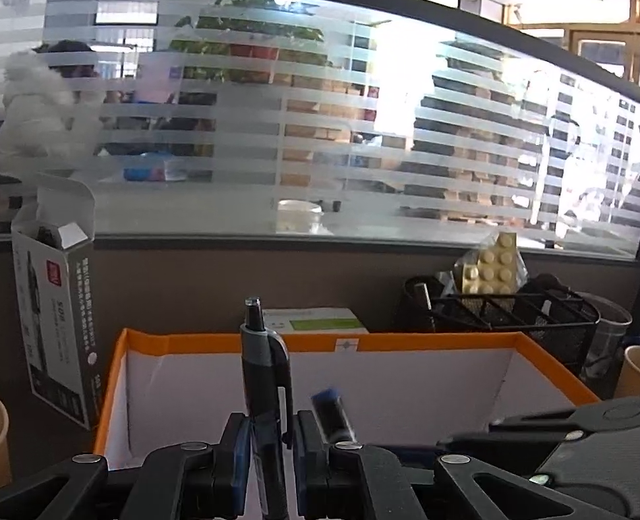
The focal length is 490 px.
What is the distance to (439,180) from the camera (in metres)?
0.44

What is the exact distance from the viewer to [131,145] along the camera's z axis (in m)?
0.35

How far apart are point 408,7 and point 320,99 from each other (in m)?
0.12

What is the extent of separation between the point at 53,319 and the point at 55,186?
94 mm

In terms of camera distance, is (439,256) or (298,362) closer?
(298,362)

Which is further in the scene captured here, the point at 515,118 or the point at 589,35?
the point at 589,35

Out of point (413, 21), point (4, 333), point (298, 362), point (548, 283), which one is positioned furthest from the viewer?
point (548, 283)

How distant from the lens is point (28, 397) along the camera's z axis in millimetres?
350

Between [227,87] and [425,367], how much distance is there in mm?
252

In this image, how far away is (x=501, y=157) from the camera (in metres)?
0.45

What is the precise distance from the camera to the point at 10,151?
314 millimetres

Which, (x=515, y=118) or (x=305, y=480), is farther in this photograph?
(x=515, y=118)

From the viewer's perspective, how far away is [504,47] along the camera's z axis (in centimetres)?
41.4

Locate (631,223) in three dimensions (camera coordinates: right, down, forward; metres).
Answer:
(0.408, -0.056, 0.551)

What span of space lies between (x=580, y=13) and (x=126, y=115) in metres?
5.19

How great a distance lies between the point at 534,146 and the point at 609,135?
12.7cm

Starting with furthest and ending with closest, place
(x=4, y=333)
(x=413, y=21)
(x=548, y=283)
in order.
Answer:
(x=548, y=283), (x=413, y=21), (x=4, y=333)

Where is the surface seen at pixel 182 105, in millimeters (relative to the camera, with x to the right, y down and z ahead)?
(-101, -118, 349)

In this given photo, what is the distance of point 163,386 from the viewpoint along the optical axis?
29.1cm

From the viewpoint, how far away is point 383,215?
1.421 feet

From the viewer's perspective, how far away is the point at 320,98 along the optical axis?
381mm

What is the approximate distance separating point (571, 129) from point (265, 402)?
483mm

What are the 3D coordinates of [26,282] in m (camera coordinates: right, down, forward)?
(-0.211, 0.013, 0.310)
